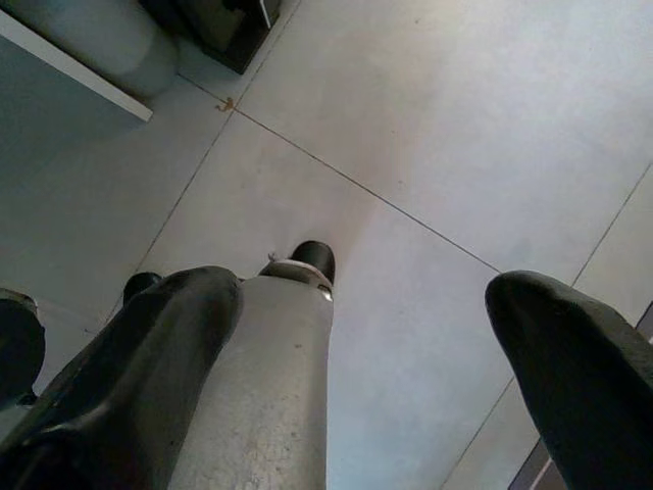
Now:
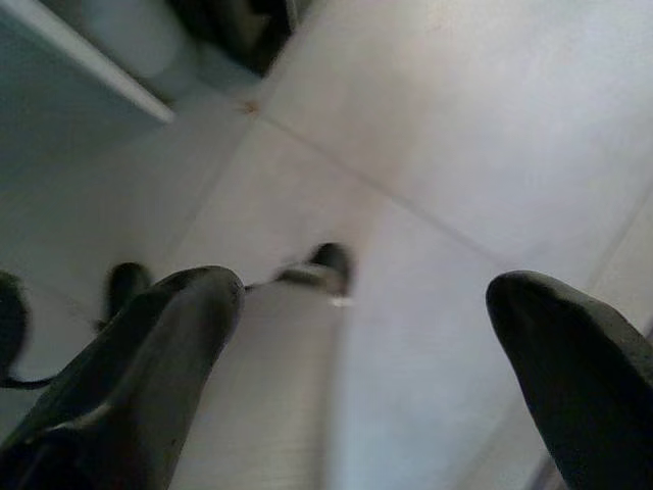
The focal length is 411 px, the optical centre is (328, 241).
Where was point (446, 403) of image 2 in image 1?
[427, 404]
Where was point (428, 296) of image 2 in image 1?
[408, 296]
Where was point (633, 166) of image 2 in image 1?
[621, 163]
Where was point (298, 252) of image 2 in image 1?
[280, 249]
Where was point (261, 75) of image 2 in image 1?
[240, 71]
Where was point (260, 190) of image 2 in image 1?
[239, 189]
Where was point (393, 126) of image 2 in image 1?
[373, 122]
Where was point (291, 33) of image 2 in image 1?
[269, 29]
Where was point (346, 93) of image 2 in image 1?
[326, 89]
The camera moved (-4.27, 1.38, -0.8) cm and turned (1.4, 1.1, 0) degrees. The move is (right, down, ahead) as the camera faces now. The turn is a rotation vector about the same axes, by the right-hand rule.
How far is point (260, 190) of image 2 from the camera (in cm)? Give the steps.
Same point in image 1: (239, 189)
Lens distortion: small
With the camera's turn undone = (239, 189) rotated by (-1.4, -1.1, 0) degrees = (231, 199)
Parallax in x = 231 − 260 = -29 px
Pixels from centre = 231 − 328 = -97 px
Depth = (focal length × move right − pixels from centre × move ahead) ÷ parallax = (411 × (-4.27) − (-97) × (-0.8)) ÷ (-29) = (-1754.97 − 77.6) ÷ (-29) = -1832.57 ÷ (-29) = 63.2 cm
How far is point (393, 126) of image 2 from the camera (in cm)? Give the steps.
Same point in image 1: (373, 122)
Lens distortion: small
With the camera's turn undone = (373, 122) rotated by (-1.4, -1.1, 0) degrees = (365, 133)
Parallax in x = 365 − 393 = -28 px
Pixels from centre = 365 − 328 = 37 px
Depth = (focal length × move right − pixels from centre × move ahead) ÷ parallax = (411 × (-4.27) − 37 × (-0.8)) ÷ (-28) = (-1754.97 − (-29.6)) ÷ (-28) = -1725.37 ÷ (-28) = 61.6 cm
